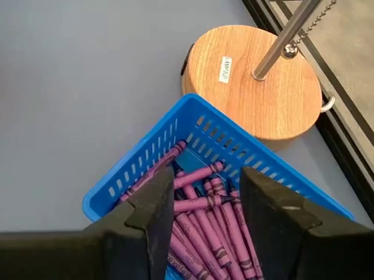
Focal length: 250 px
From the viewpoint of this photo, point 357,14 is 203.4 centimeters away.
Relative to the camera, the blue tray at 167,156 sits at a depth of 20.8 centimeters.
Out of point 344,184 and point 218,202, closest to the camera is point 218,202.
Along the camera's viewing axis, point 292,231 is 6.8 centimeters out.
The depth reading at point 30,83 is 22.5 centimeters.
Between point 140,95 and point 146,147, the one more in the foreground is point 146,147.
